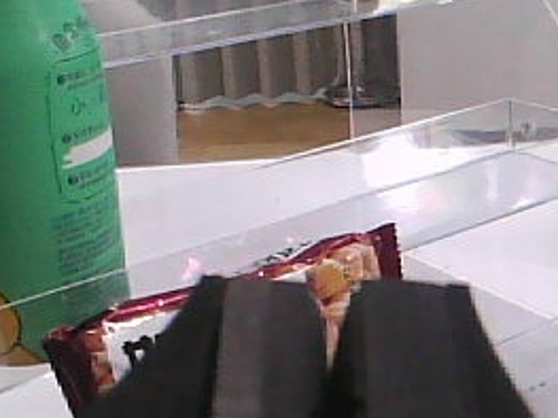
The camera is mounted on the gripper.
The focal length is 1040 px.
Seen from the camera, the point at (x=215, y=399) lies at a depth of 9.3 centimetres.
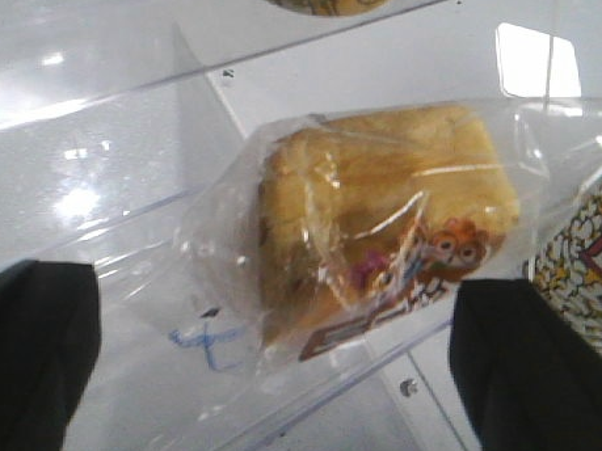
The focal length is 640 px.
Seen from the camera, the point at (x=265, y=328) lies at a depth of 17.1 centimetres.
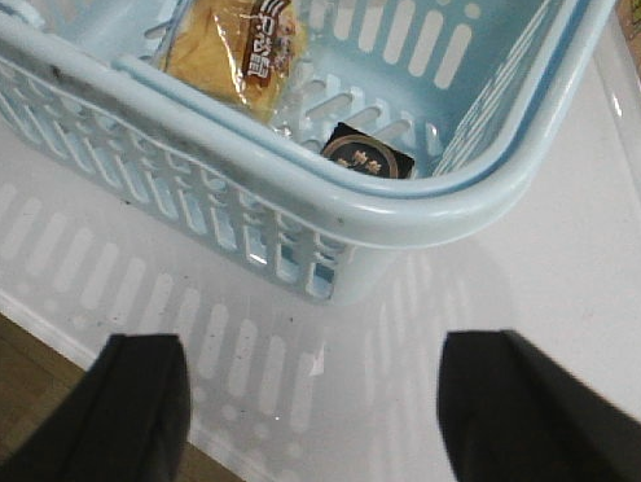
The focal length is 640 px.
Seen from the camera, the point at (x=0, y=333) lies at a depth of 111.0 centimetres.
